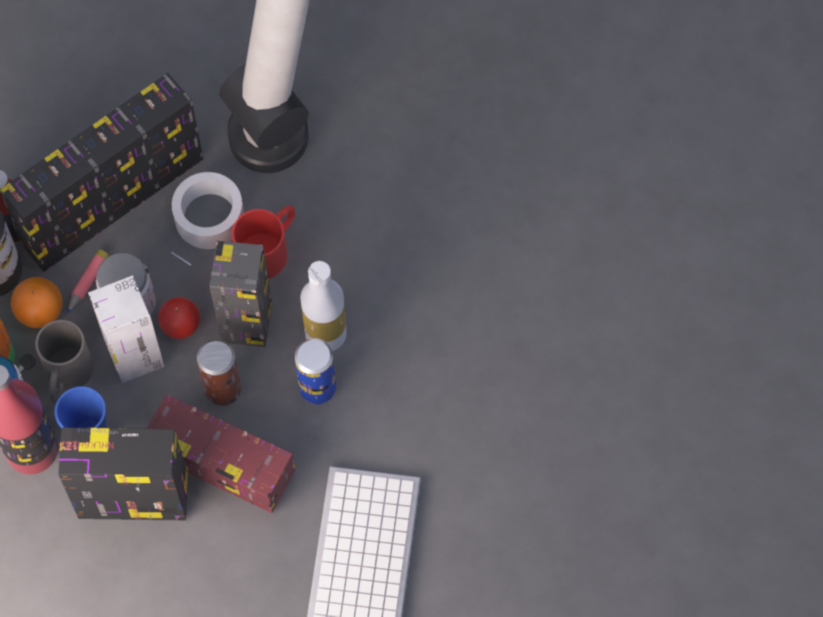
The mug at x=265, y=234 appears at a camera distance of 3.58 metres.
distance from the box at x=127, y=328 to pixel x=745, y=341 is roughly 0.89 metres
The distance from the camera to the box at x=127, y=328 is 3.33 metres.
